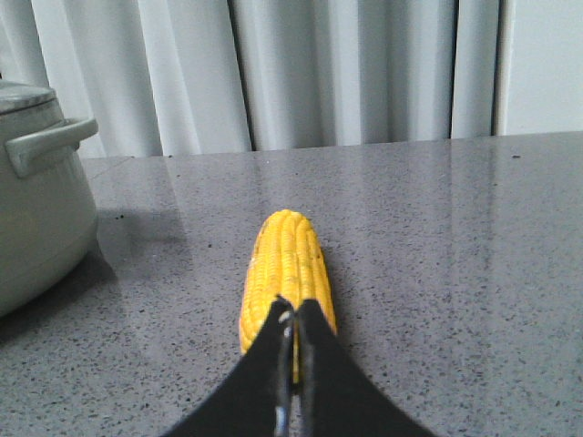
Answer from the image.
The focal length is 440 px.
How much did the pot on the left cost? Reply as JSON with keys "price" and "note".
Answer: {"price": null, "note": "can't tell the price from a photo"}
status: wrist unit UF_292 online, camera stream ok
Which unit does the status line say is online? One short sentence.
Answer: The unit online is UF_292.
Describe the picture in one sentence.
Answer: A yellow corn cob lies on a grey speckled surface behind dark gripper parts, with a grey pot partly in view on the left and a pale curtain-like backdrop.
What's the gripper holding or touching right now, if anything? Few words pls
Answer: Nothing clearly held; contact unclear
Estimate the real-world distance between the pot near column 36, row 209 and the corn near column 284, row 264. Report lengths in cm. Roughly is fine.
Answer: 18 cm
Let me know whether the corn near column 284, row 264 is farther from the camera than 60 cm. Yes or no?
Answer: no
